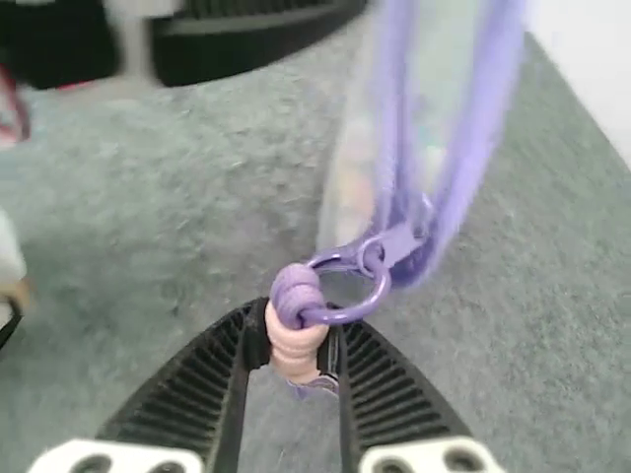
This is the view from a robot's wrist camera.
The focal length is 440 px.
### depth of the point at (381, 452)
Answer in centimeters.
I'd estimate 7.8 centimeters.

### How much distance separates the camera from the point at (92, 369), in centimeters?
25.3 centimeters, roughly.

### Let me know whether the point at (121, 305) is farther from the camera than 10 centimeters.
Yes

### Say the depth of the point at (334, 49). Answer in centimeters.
38.3 centimeters or so.

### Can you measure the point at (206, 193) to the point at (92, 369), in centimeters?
Close to 12.8 centimeters.

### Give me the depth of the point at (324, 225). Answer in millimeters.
Maybe 325 millimeters.

